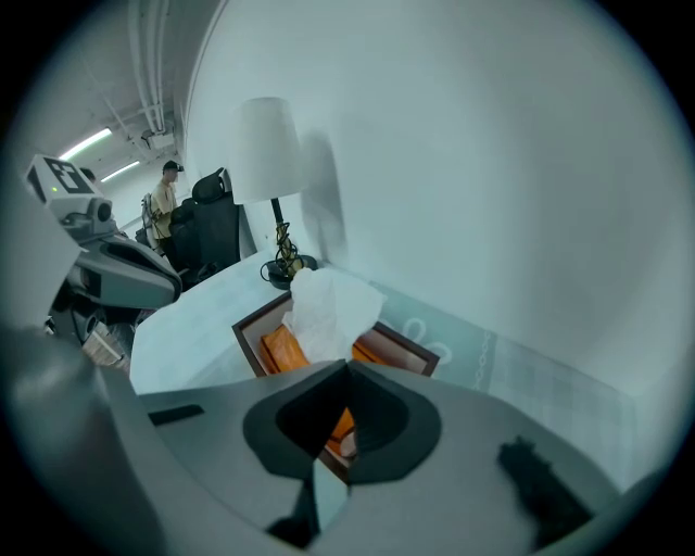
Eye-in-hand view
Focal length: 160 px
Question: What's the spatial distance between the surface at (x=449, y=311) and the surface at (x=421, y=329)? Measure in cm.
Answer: Best guess: 7.5 centimetres.

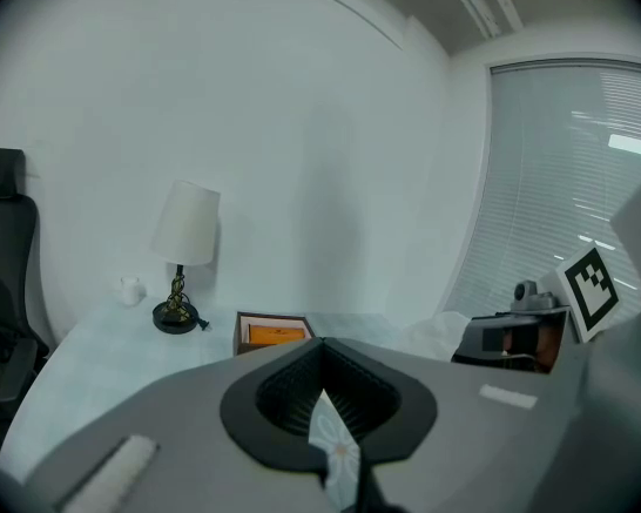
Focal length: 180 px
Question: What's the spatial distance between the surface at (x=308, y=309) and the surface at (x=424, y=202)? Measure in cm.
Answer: Best guess: 80.1 centimetres.

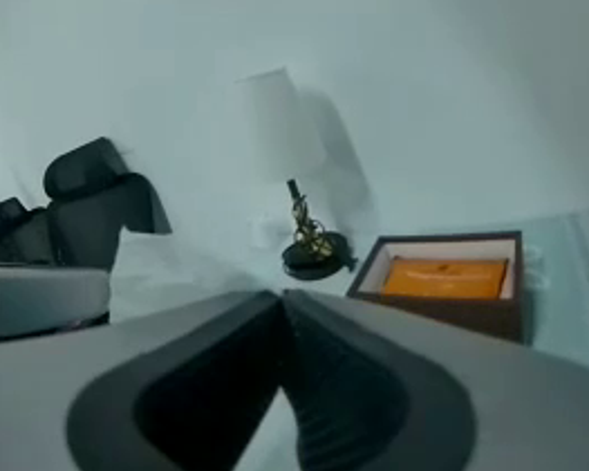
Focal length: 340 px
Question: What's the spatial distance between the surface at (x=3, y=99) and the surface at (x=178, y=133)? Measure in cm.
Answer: Best guess: 160.3 centimetres.

